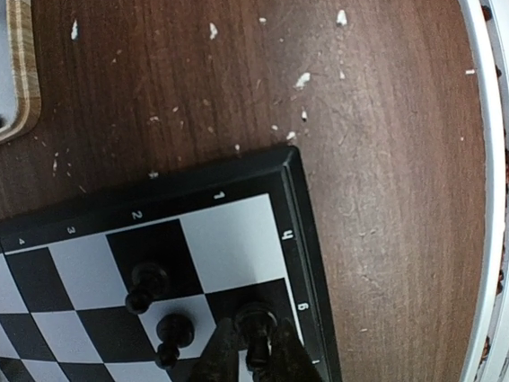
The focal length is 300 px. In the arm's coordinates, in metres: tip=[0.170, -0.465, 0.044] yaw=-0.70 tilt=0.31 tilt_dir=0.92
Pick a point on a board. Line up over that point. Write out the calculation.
Board: pixel (44, 278)
Spot straight below the gripper: (254, 331)
Error right in the picture ≈ -0.095 m
Error up in the picture ≈ 0.004 m
Picture right, in the arm's axes = (cos(yaw), sin(yaw)) = (cos(-0.70), sin(-0.70)) = (0.765, -0.644)
Picture up, in the arm's axes = (-sin(yaw), cos(yaw)) = (0.644, 0.765)
Move = error right * picture right + error up * picture up = -0.095 * (0.765, -0.644) + 0.004 * (0.644, 0.765) = (-0.070, 0.064) m
New position = tip + move = (0.170, -0.465) + (-0.070, 0.064) = (0.100, -0.401) m
Distance to move = sqrt((-0.070)^2 + 0.064^2) = 0.095 m
Already lined up (within 0.02 m)? 0.095 >= 0.02, so no
